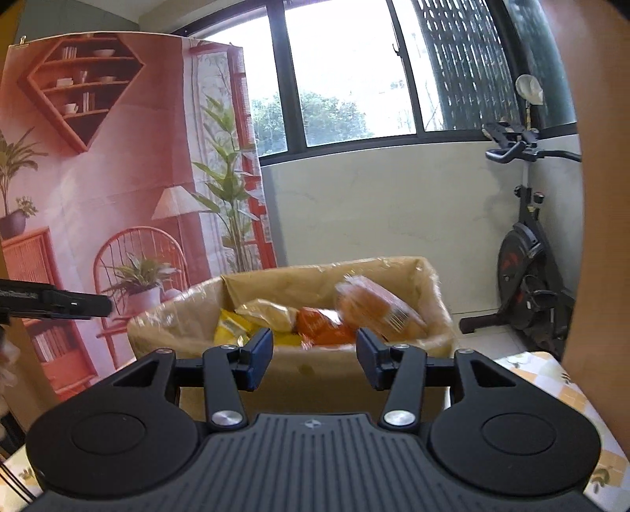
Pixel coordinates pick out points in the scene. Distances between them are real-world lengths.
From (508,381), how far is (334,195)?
1583mm

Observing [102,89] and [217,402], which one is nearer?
[217,402]

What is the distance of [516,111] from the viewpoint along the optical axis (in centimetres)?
132.7

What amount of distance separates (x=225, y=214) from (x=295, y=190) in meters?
0.492

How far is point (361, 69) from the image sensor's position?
4.948ft

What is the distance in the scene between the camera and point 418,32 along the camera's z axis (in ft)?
4.453

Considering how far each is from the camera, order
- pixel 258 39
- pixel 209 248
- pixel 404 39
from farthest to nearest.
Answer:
pixel 258 39 > pixel 404 39 > pixel 209 248

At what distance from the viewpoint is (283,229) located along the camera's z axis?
1711 millimetres

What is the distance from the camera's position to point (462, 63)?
1.346 metres

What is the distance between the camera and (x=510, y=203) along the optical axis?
134.4 centimetres

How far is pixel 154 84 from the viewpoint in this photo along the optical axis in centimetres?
95.3

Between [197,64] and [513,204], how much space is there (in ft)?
5.909

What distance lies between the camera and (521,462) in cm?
3.5

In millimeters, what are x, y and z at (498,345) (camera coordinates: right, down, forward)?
(906, 408, 1195)

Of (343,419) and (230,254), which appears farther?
(230,254)

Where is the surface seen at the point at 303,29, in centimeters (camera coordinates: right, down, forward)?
(-6.7, -153.9, 150.0)

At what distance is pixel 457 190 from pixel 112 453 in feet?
5.452

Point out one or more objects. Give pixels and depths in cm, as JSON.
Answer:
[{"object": "box", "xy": [315, 284], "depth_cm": 38.4}, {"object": "snack packets", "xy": [315, 327], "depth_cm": 27.4}, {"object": "exercise bike", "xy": [528, 284], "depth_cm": 76.2}, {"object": "printed red backdrop", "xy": [99, 197], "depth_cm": 85.2}]
